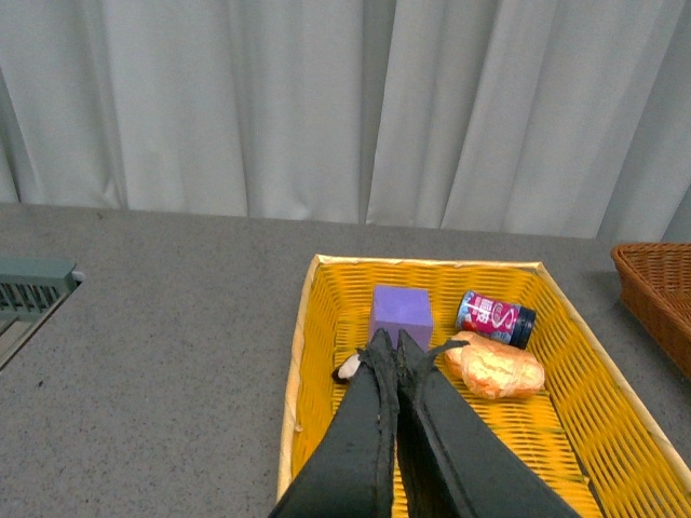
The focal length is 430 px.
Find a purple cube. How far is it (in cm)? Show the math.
Pixel: (402, 313)
Endpoints: (372, 314), (432, 319)
Apparent span = √((432 − 372)² + (319 − 314)²) = 60 px
Physical span ≈ 6.0 cm
Distance = focal length × physical span / apparent span = 430 × 6.0 / 60 = 43.0 cm
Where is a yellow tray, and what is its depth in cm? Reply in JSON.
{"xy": [303, 357], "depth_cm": 38.6}
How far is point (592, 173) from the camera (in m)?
0.664
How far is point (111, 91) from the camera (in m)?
0.626
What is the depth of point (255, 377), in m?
0.440
